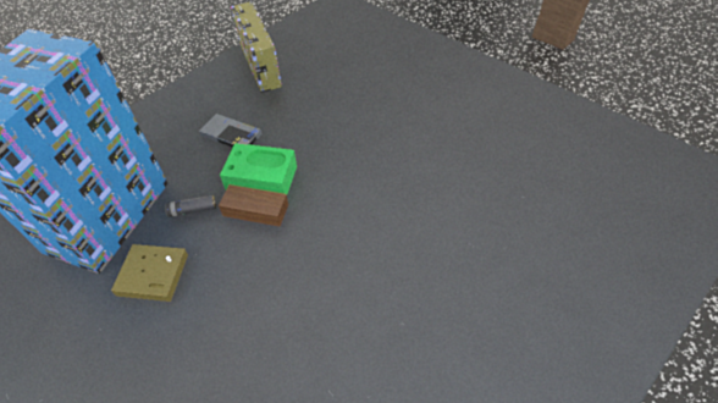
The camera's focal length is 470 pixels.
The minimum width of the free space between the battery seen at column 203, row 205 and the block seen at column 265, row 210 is 0.5 inches.
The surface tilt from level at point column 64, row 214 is 90°.
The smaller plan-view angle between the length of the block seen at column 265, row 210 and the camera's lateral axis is 13°.
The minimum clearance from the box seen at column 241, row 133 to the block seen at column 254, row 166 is 0.6 inches.
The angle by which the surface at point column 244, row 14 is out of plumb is 90°.
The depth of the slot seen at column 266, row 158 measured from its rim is 0.3 inches.
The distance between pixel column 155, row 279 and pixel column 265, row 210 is 6.7 inches.
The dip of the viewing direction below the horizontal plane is 52°.
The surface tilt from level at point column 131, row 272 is 0°.
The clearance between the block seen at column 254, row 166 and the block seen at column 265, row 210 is 0.2 inches.
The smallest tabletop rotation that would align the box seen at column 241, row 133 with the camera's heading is 62°.
